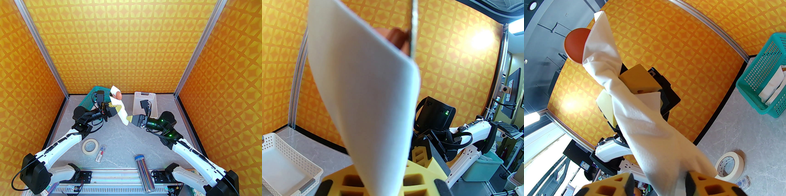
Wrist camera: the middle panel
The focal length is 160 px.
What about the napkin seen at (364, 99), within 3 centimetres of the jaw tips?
nope
